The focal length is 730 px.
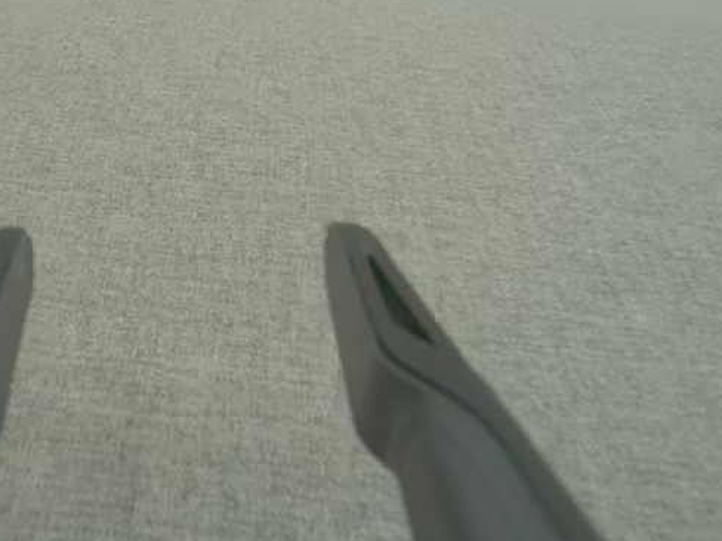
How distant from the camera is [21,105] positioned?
197 mm

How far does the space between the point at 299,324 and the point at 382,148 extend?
0.076 metres

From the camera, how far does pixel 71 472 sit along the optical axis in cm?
12.7

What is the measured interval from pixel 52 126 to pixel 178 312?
0.078 m

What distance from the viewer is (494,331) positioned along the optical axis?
0.176m

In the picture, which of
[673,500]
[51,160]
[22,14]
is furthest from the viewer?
[22,14]

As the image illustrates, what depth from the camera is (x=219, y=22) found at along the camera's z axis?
0.264 m

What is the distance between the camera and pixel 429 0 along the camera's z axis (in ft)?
1.022

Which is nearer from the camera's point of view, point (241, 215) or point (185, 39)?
point (241, 215)

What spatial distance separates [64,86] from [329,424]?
13.5 centimetres

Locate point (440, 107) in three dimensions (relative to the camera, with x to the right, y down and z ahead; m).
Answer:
(0.025, -0.052, 0.244)

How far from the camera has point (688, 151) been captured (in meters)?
0.253

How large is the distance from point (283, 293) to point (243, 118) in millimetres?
71

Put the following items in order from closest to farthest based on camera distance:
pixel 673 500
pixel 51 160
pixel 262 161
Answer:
pixel 673 500 → pixel 51 160 → pixel 262 161

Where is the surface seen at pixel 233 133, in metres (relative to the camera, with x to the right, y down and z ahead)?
(-0.036, -0.039, 0.209)

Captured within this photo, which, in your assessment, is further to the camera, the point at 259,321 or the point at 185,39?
the point at 185,39

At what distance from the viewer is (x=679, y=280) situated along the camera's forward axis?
204 mm

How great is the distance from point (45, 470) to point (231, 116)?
12.3 centimetres

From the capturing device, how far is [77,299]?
0.152 metres

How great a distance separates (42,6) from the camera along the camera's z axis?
0.250 meters

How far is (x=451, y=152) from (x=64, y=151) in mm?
111

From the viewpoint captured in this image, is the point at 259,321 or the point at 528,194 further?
the point at 528,194

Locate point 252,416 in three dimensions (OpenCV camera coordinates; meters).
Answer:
(-0.021, 0.028, 0.145)
